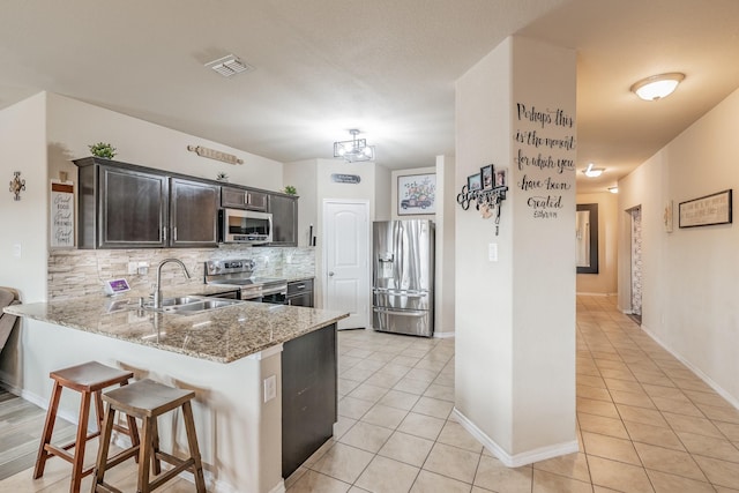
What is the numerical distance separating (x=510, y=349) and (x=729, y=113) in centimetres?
287

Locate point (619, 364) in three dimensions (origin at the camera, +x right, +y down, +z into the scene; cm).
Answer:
(274, 129, 392)

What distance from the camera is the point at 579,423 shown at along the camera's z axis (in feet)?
8.66

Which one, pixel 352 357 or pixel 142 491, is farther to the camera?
pixel 352 357

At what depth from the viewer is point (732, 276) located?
9.73 feet

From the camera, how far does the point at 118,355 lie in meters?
2.28

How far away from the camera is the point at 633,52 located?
226 centimetres

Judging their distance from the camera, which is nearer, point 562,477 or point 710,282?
point 562,477

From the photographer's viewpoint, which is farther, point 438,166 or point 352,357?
point 438,166

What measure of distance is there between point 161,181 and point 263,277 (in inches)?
74.4

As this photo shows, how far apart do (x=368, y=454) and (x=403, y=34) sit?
2573 mm

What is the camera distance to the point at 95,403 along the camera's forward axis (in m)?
2.31

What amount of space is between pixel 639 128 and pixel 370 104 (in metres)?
2.88

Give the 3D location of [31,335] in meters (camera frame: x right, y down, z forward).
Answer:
(-2.71, 0.71, 2.88)

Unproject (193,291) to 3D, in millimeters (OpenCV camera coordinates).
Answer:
(-1777, 454, 3611)

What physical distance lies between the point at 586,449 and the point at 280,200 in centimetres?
418

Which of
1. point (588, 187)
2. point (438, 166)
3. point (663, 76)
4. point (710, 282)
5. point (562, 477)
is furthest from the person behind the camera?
point (588, 187)

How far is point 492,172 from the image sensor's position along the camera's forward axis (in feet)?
7.31

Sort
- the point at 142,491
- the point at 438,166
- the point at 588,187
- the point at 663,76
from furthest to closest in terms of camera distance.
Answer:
the point at 588,187
the point at 438,166
the point at 663,76
the point at 142,491

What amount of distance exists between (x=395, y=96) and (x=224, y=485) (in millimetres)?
2910

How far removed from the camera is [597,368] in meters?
3.78

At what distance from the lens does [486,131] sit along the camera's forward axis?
233cm

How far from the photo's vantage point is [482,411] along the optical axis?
239 centimetres
